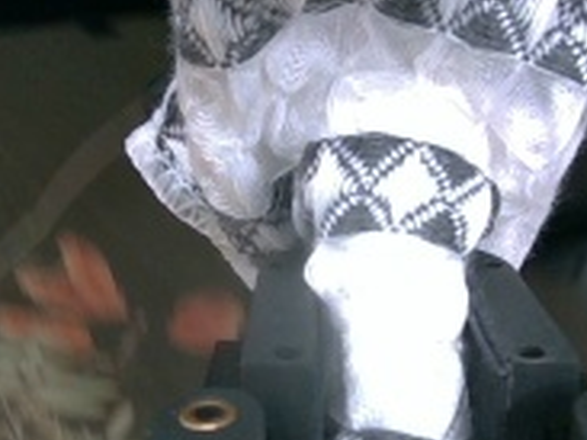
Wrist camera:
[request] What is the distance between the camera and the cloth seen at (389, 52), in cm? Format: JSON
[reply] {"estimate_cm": 8.1}
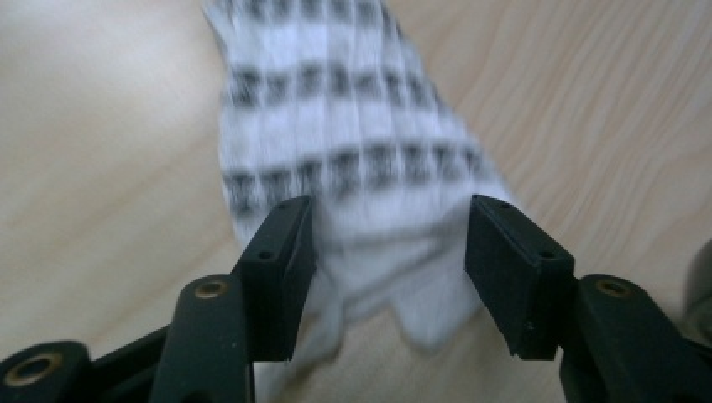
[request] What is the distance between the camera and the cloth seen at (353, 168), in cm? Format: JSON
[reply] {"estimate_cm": 11.8}
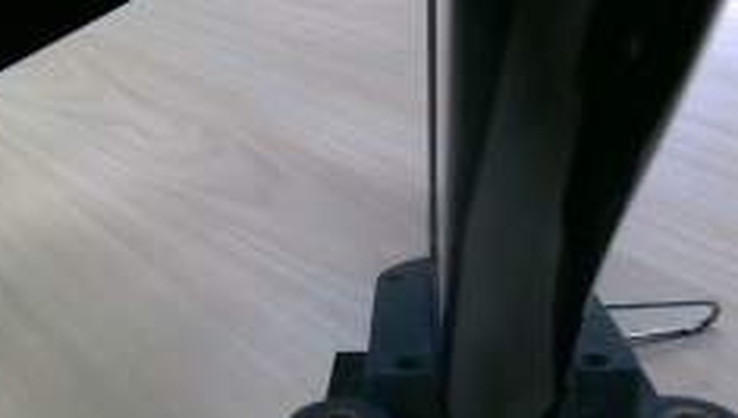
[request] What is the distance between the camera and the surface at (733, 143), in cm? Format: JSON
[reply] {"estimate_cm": 25.5}
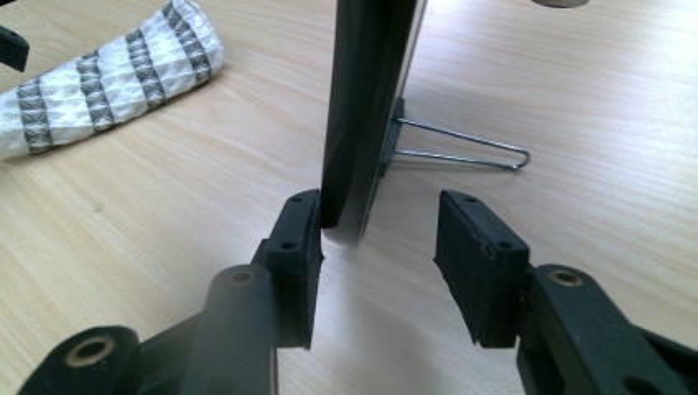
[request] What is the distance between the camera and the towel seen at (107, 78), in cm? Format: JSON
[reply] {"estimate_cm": 24.3}
